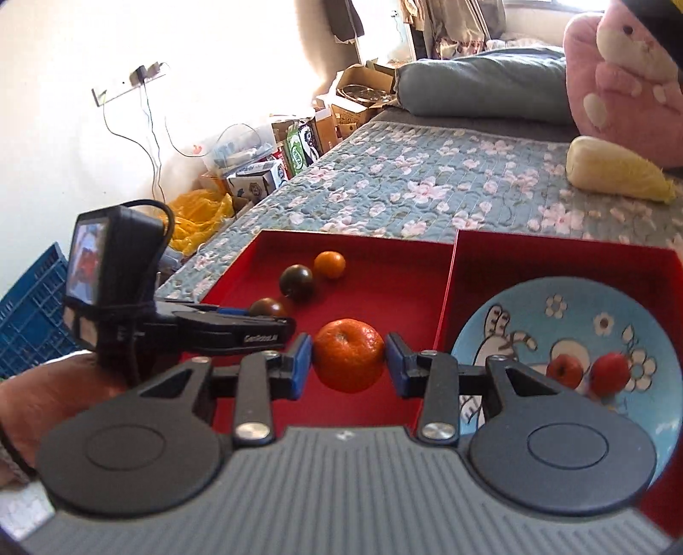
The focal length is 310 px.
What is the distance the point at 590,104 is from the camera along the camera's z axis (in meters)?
0.380

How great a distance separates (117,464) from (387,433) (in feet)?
0.175

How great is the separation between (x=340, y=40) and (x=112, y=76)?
1.544 metres

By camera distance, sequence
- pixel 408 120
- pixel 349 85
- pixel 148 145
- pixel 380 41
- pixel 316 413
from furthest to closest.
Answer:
1. pixel 380 41
2. pixel 349 85
3. pixel 148 145
4. pixel 408 120
5. pixel 316 413

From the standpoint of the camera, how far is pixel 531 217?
35.2 centimetres

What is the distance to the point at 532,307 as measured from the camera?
0.775ft

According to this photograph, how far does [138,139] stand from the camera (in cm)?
100.4

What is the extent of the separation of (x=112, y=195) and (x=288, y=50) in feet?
4.136

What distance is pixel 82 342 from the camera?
0.129 m

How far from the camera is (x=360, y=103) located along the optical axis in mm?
1777

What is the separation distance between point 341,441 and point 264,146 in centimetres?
135.0

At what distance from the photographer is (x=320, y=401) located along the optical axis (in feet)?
0.775

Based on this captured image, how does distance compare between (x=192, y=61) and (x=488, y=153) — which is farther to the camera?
(x=192, y=61)

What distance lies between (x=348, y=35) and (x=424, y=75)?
1562 millimetres

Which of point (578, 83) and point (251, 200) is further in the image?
point (251, 200)

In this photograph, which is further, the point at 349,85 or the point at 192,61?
the point at 349,85

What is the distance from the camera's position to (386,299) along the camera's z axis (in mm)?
304

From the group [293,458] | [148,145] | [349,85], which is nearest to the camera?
[293,458]

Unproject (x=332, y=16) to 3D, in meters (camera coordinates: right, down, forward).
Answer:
(-0.095, -1.682, 1.686)

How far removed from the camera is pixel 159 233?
14.9 cm

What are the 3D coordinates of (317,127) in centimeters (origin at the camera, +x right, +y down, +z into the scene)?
(-15.2, -71.1, 156.4)

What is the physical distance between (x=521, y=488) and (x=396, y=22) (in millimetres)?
3231

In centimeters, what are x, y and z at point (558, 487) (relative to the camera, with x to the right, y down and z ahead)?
(3.6, 3.8, 3.4)
